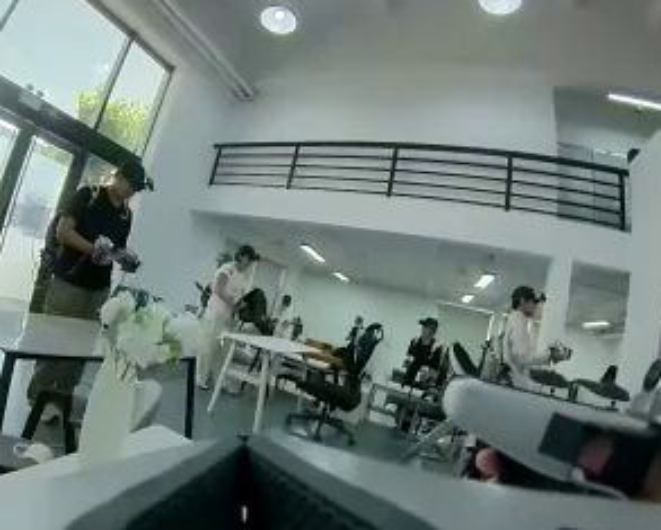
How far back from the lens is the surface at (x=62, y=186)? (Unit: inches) Roughly 130.6in.
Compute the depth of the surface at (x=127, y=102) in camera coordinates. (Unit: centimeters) I'd say 403.6cm.
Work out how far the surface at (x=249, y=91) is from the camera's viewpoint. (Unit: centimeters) Roughly 549.3cm from the viewpoint.
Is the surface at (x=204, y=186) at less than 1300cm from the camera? yes
